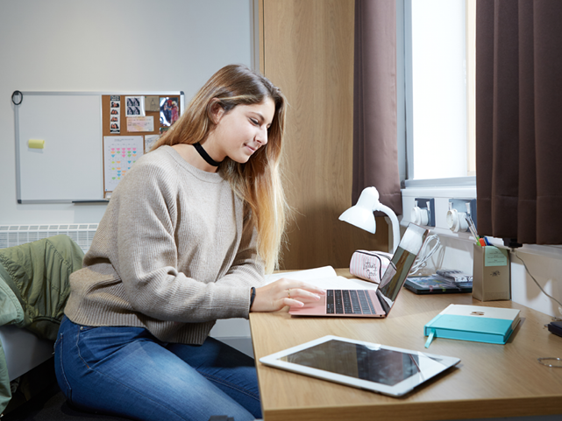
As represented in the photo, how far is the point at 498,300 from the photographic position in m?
1.17

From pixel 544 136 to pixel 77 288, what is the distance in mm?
1043

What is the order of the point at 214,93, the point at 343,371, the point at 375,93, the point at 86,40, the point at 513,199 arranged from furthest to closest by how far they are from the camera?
the point at 86,40, the point at 375,93, the point at 214,93, the point at 513,199, the point at 343,371

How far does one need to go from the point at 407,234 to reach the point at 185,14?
2.22 meters

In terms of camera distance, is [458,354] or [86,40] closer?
[458,354]

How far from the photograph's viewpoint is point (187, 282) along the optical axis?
1.04 meters

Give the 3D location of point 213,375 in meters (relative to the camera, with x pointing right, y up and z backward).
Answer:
(-0.17, -0.42, -1.17)

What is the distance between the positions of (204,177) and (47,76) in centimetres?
201

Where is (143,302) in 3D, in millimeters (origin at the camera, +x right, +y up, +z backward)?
(-307, -204, -1013)

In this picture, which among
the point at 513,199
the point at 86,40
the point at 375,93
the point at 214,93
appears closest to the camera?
the point at 513,199

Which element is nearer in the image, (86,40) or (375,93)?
(375,93)

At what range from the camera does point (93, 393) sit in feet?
3.15

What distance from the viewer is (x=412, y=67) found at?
2066 mm

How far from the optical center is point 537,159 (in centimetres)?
84

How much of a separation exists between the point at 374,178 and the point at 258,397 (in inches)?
40.1

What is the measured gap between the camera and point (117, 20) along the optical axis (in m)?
2.79

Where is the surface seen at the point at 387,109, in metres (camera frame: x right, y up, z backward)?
(0.42, 0.41, -1.85)

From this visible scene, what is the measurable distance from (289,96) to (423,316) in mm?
1219

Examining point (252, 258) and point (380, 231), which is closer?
point (252, 258)

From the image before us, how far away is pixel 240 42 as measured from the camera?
112 inches

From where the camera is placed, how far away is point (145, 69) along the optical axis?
9.19 ft

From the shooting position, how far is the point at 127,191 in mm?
1063

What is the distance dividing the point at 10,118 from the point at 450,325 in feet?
9.23
